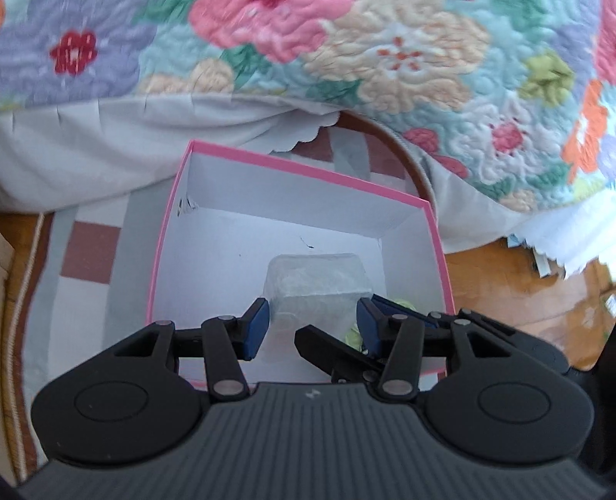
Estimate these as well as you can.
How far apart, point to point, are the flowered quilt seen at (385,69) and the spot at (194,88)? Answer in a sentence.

distance from the flowered quilt seen at (385,69) to the spot at (194,88) is roughly 0.197 m

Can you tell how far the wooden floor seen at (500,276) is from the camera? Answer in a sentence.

The wooden floor seen at (500,276) is at a depth of 0.564 m.

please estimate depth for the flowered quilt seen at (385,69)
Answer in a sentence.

From where the picture was taken, the flowered quilt seen at (385,69) is about 0.235 m away.

